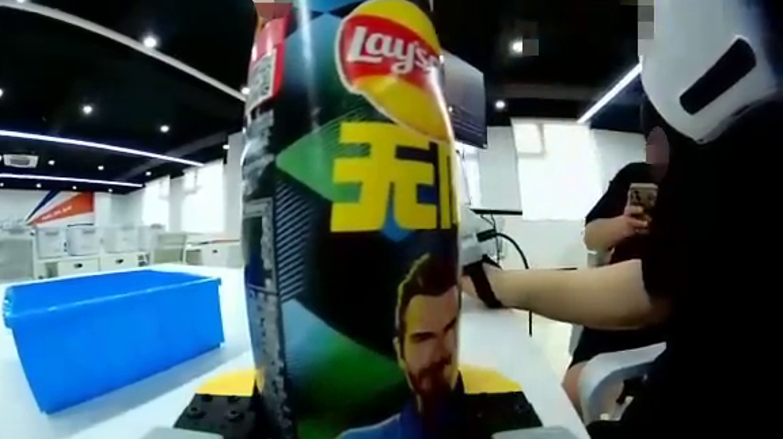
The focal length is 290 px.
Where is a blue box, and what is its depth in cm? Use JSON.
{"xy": [156, 313], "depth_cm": 19.2}
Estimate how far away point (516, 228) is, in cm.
418.4
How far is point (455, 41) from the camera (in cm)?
253.4
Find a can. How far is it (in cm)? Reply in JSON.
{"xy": [350, 202], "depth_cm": 5.7}
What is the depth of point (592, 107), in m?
3.241
